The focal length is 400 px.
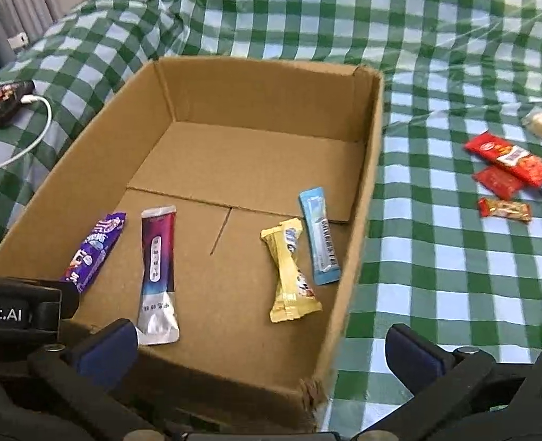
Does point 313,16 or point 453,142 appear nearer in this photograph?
point 453,142

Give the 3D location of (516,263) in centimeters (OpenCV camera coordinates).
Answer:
(26.2, 4.4, 36.3)

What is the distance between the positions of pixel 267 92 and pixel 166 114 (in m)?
0.147

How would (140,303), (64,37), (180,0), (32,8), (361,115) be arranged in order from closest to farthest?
1. (140,303)
2. (361,115)
3. (64,37)
4. (180,0)
5. (32,8)

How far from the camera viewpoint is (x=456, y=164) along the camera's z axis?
0.464 meters

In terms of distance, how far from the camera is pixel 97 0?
1.890 feet

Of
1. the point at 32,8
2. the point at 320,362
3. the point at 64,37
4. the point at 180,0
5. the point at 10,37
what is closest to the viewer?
the point at 320,362

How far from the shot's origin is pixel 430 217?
41.7 centimetres

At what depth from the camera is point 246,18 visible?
66.3 cm

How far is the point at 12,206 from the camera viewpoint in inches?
14.22

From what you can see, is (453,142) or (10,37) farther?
(10,37)

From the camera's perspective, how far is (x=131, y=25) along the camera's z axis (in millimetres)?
561

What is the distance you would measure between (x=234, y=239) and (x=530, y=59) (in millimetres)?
607

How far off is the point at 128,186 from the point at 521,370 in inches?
17.50

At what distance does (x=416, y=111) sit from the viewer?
0.537 meters

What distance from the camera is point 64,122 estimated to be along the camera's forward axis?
0.434 metres

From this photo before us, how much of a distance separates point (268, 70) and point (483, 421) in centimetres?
42.9

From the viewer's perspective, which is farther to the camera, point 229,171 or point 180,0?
point 180,0

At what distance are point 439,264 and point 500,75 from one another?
409mm

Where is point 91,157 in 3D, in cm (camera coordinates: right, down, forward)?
(-18.7, -6.7, 38.3)

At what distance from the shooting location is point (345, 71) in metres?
0.402

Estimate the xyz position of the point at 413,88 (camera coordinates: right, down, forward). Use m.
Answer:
(0.222, -0.205, 0.568)

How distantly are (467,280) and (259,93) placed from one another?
312mm
